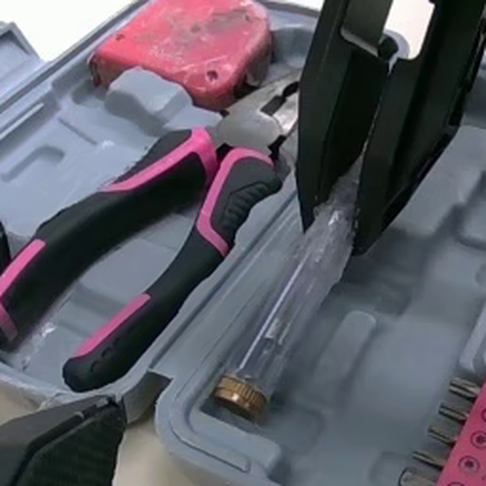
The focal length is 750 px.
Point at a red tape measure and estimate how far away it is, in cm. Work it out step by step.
Position in the image: (181, 38)
Edges: (121, 27), (269, 62)
Apparent size = √((269 - 121)² + (62 - 27)²) = 152 px
Real size ≈ 5.8 cm
Depth = focal length × real size / apparent size = 750 × 5.8 / 152 = 28.6 cm
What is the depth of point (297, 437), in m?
0.191
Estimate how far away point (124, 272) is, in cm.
22.8
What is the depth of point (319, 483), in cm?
18.4
